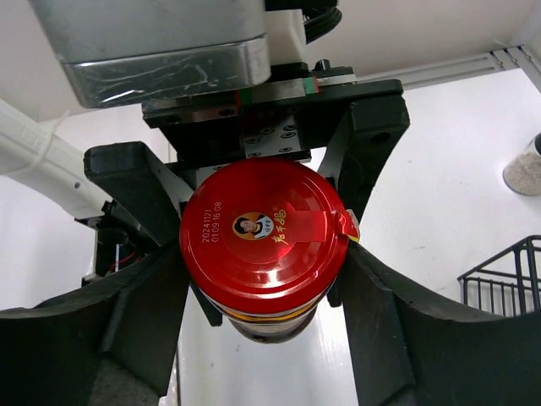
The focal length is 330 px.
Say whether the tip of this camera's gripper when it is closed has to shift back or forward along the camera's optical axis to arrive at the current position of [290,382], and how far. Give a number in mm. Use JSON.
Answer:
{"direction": "forward", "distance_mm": 281}

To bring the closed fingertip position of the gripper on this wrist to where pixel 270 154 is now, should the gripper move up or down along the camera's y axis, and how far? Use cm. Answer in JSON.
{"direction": "up", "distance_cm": 4.0}

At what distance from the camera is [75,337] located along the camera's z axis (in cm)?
6.4

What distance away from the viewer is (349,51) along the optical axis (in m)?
0.652

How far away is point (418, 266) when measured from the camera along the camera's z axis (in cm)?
48.5

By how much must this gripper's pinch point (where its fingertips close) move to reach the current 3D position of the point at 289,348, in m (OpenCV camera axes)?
(0.022, 0.182, 0.299)

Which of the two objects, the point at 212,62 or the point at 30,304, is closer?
the point at 212,62

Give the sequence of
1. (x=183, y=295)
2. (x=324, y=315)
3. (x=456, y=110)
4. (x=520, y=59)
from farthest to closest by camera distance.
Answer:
(x=520, y=59) → (x=456, y=110) → (x=324, y=315) → (x=183, y=295)

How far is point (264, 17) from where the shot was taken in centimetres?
6.7

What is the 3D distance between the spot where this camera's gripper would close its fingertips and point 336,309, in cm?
35.6

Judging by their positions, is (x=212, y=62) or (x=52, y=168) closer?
(x=212, y=62)

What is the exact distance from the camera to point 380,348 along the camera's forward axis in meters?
0.083

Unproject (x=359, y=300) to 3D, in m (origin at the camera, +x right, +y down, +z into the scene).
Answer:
(0.026, 0.032, 0.105)

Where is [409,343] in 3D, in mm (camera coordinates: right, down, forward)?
(26, 28, 65)

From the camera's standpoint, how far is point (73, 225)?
0.564m

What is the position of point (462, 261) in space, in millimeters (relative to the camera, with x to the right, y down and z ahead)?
(271, 89, 482)

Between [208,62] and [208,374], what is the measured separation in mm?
464

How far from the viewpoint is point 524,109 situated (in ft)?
1.953

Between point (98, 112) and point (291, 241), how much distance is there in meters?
0.694

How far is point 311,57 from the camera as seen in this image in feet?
2.129

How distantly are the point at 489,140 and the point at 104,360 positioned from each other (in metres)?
0.658

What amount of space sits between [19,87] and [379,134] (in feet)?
2.373

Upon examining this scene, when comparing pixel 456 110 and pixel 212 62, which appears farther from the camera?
pixel 456 110

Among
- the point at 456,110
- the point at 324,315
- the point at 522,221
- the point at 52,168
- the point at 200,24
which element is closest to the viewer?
the point at 200,24

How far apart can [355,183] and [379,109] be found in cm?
3.9

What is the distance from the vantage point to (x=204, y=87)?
0.073 m

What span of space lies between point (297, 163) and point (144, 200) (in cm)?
6.4
